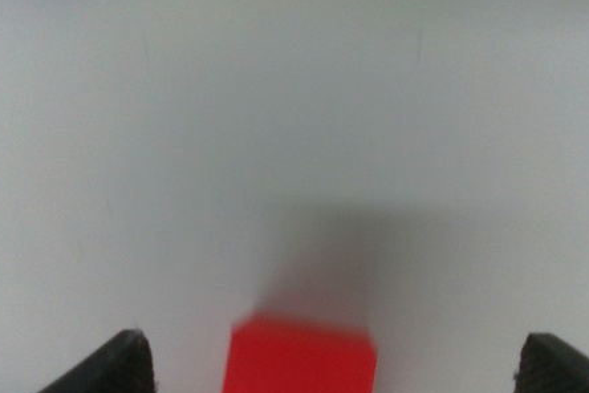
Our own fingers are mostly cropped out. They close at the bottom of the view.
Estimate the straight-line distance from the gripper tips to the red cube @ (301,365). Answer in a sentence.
The straight-line distance between the gripper tips and the red cube @ (301,365) is 9.0 cm.
